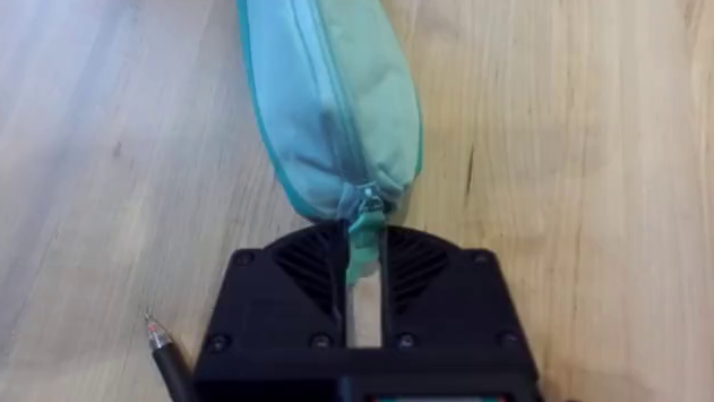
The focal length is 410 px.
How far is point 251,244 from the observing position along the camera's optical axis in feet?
0.768

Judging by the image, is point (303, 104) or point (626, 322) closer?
point (303, 104)

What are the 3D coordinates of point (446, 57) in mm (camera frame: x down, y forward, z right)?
(-94, 269, 58)

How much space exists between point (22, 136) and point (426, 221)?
24.7cm

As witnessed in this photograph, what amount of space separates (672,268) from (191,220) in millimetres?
275

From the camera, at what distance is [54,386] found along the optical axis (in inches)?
8.41

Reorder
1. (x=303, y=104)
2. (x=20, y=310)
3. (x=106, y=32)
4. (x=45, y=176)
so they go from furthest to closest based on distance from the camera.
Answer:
(x=106, y=32)
(x=45, y=176)
(x=20, y=310)
(x=303, y=104)

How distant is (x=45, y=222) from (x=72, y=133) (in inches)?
2.19

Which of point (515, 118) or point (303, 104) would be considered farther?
point (515, 118)

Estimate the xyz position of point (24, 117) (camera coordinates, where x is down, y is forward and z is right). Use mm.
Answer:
(-51, 254, -204)

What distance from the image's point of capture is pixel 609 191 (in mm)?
246

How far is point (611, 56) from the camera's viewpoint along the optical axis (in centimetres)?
27.2

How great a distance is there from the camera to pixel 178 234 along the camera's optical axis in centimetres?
23.5

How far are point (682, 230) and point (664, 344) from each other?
0.221 ft

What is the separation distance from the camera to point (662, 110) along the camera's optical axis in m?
0.261

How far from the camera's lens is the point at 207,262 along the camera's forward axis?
9.11 inches

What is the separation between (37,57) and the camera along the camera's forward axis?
0.265 m

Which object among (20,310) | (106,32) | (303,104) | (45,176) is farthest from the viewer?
(106,32)

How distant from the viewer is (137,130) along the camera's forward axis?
0.828 ft

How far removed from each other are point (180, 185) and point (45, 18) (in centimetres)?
15.4

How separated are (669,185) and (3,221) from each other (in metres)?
0.389

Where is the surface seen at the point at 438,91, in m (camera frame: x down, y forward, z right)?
(-0.070, 0.262, 0.052)

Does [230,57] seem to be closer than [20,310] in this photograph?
No
